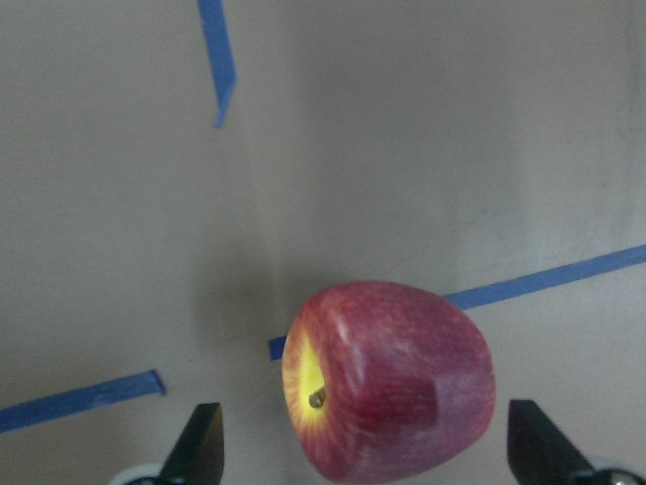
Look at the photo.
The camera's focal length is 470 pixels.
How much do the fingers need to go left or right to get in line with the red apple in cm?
0.9 centimeters right
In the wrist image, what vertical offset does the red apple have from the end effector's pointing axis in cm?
1.2 centimeters up
